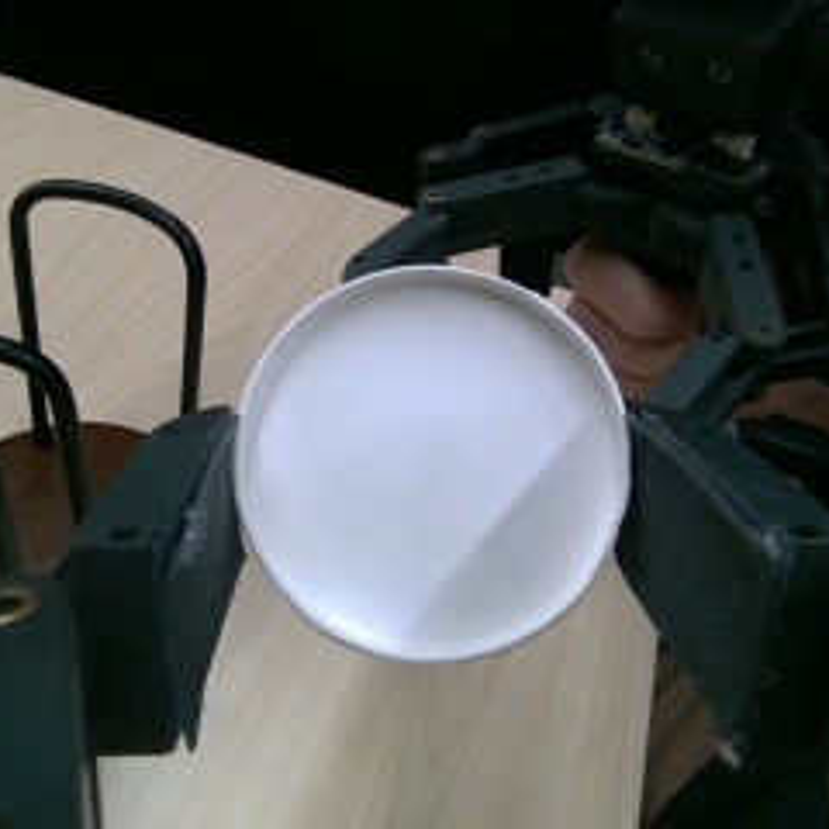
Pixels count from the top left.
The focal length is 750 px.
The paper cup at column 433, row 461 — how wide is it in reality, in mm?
Around 48 millimeters
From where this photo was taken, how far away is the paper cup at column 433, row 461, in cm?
Around 9.3 centimeters
